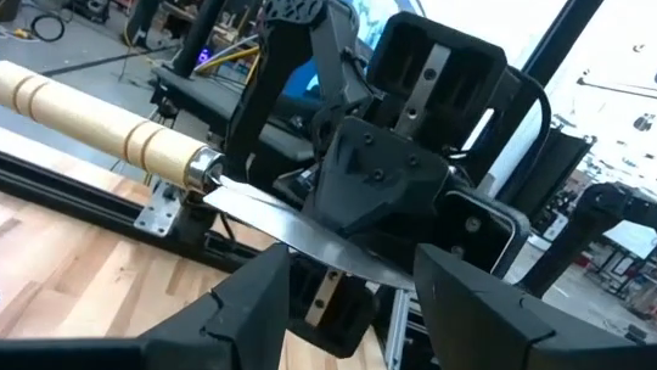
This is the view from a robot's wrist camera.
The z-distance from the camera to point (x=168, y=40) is 4847 mm.
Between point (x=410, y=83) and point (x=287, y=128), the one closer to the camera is point (x=410, y=83).
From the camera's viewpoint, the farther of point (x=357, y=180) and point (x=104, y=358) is point (x=357, y=180).
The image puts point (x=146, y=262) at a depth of 560 mm.
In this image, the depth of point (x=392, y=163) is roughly 193 mm.
